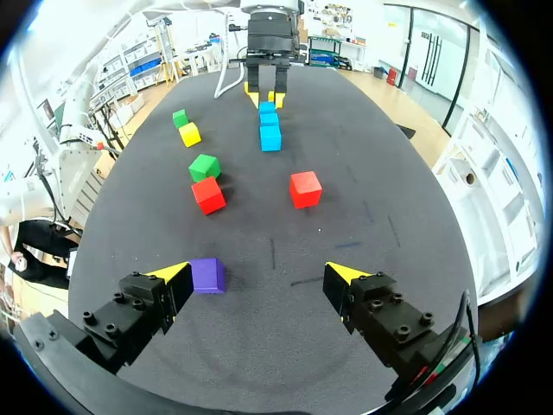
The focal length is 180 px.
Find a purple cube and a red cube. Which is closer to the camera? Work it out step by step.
Purple cube: pixel (208, 270), depth ≈ 15.1 cm
Red cube: pixel (306, 190), depth ≈ 19.9 cm
Comparison: 15.1 < 19.9
Closer to the camera: purple cube
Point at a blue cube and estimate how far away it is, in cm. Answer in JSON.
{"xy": [271, 138], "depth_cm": 26.5}
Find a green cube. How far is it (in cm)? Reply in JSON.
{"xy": [204, 168], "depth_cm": 22.8}
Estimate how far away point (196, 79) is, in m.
0.580
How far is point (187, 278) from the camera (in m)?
0.103
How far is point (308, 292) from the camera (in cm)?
16.4
